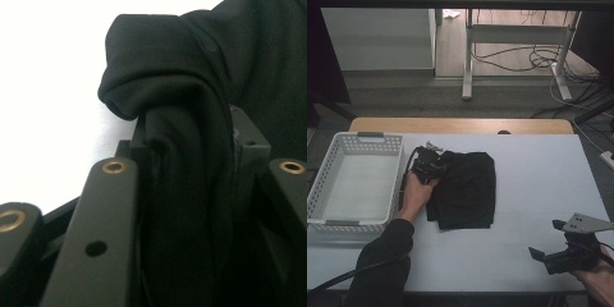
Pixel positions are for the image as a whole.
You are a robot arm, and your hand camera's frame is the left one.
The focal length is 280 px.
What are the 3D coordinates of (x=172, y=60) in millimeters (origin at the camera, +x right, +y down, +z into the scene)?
(7, -34, 101)

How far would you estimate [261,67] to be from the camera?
0.16 m

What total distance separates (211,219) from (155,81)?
0.05m

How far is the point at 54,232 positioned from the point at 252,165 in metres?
0.06

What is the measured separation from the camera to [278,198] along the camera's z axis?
0.07 m

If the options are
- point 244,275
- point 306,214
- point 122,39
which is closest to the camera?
point 306,214

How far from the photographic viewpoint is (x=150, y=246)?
0.08 meters

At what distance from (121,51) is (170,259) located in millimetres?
77

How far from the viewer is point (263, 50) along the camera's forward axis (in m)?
0.17

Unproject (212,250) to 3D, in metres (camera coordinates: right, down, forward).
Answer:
(0.018, 0.030, 0.084)

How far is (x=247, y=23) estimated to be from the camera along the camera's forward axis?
0.528ft

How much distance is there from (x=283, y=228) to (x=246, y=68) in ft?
0.37

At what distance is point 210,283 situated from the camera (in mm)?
83

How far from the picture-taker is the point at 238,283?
3.33 inches

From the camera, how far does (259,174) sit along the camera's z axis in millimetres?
84

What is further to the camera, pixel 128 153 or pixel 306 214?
pixel 128 153
